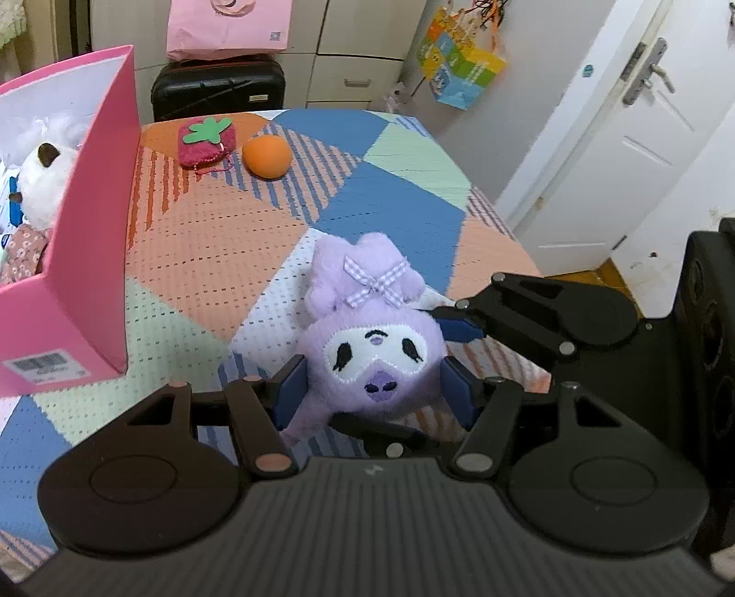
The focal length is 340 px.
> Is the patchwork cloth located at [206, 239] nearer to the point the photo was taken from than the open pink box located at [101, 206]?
No.
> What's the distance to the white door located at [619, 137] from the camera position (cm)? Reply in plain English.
The estimated depth of the white door located at [619, 137] from the camera is 69.8 cm.
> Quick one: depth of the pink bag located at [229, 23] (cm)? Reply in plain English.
Seen from the camera, the pink bag located at [229, 23] lies at a depth of 60.8 cm.
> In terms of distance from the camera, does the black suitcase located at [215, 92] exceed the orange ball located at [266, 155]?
Yes.
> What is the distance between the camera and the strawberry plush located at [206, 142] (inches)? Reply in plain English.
The strawberry plush located at [206, 142] sits 10.6 in from the camera.
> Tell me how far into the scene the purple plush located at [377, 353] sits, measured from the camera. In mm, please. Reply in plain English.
The z-distance from the camera to the purple plush located at [377, 353] is 156 mm.
